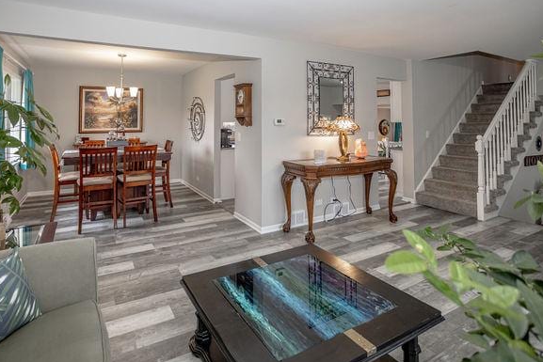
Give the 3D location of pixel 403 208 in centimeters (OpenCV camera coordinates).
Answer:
(213, 44, 524)

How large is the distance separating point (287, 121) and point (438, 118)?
10.6 ft

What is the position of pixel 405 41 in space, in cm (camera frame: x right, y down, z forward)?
(174, -182, 419)

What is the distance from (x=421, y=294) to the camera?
8.22 feet

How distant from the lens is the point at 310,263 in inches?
81.5

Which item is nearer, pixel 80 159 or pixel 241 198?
pixel 80 159

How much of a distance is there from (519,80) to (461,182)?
1.92 m

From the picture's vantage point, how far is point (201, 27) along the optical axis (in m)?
3.44

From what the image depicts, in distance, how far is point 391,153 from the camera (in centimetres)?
650

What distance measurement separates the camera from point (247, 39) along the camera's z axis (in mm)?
3766

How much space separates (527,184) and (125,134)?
7.61 meters

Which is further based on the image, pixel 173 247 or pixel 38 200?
pixel 38 200

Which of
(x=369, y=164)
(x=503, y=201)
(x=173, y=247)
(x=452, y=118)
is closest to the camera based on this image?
(x=173, y=247)

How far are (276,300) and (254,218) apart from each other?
8.43 feet

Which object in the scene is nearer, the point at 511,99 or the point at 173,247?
the point at 173,247

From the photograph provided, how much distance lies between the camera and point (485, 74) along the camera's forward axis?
667cm

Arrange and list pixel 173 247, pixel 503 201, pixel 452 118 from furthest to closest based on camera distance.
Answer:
pixel 452 118 > pixel 503 201 > pixel 173 247

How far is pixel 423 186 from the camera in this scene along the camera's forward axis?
221 inches

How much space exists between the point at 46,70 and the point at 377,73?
608 centimetres

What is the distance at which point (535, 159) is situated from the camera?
18.2 ft

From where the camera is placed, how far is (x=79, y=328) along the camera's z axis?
134cm

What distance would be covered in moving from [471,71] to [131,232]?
6797mm

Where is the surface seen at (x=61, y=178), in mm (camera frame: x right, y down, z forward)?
(-2882, -39, 4257)
